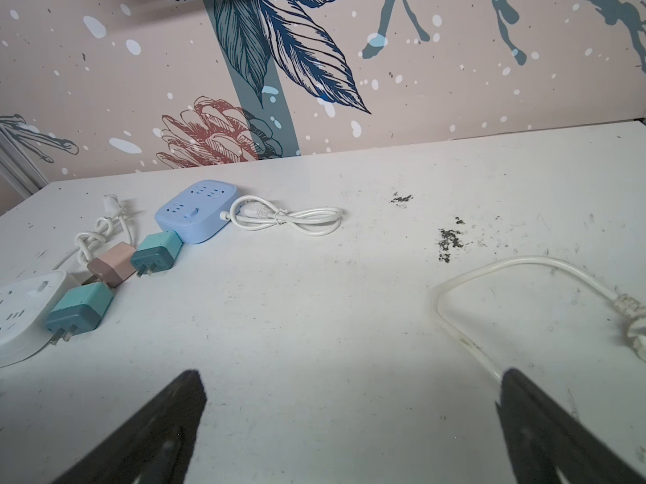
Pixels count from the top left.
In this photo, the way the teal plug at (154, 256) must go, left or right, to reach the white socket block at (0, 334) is left.
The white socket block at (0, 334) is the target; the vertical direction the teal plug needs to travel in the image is down.
